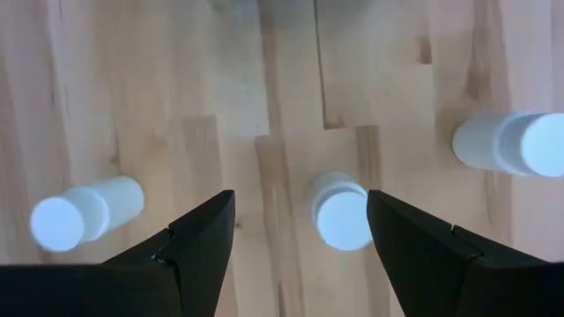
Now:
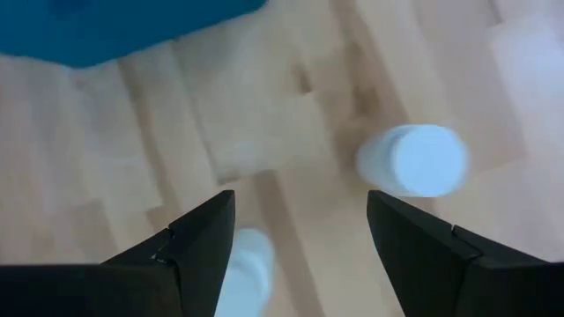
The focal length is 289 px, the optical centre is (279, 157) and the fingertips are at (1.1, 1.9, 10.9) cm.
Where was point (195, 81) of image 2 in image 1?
[326, 29]
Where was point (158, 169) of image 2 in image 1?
[273, 102]
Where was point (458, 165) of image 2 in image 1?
out of view
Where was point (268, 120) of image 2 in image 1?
[383, 80]
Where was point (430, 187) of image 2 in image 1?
[551, 169]
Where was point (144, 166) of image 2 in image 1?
[261, 96]
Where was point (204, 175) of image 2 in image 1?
[315, 116]
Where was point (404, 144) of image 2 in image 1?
[529, 133]
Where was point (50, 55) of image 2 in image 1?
out of view
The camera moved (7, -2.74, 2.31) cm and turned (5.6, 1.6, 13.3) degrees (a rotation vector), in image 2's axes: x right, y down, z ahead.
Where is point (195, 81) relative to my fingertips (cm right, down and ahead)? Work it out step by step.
Match in image 1: (326, 29)
Lens distortion: small
Corrected for the turn = (326, 29) rotated by (-5.6, -1.6, -13.3) degrees = (290, 56)
Shift in x = 290 - 195 = 95 px
Pixels from centre = 290 - 279 = 11 px
Depth = (focal length × move right - pixels from centre × move ahead) / shift = (289 × 7 - 11 × 2.31) / 95 = (2023 - 25.41) / 95 = 1997.59 / 95 = 21.0 cm
Right of the camera = (x - centre x) × depth / focal length = (195 - 279) × 21.0 / 289 = -6.1 cm
Down from the camera = (y - centre y) × depth / focal length = (81 - 157) × 21.0 / 289 = -5.5 cm
From the fingertips = (right, down, depth) - fingertips = (-6.1, -5.5, 21.0) - (1.1, 1.9, 10.9) = (-7.2, -7.4, 10.1) cm
Between the fingers? no
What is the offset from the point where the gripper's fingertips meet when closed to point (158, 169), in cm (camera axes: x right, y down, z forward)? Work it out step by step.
Match in image 1: (273, 102)
Lens distortion: small
Corrected for the turn = (273, 102) rotated by (-5.6, -1.6, -13.3) degrees = (256, 134)
Shift in x = 256 - 158 = 98 px
Pixels from centre = 256 - 279 = -23 px
Depth = (focal length × move right - pixels from centre × move ahead) / shift = (289 × 7 - (-23) × 2.31) / 98 = (2023 - (-53.13)) / 98 = 2076.13 / 98 = 21.2 cm
Right of the camera = (x - centre x) × depth / focal length = (158 - 279) × 21.2 / 289 = -8.9 cm
Down from the camera = (y - centre y) × depth / focal length = (169 - 157) × 21.2 / 289 = 0.9 cm
From the fingertips = (right, down, depth) - fingertips = (-8.9, 0.9, 21.2) - (1.1, 1.9, 10.9) = (-10.0, -1.0, 10.3) cm
Between the fingers? no
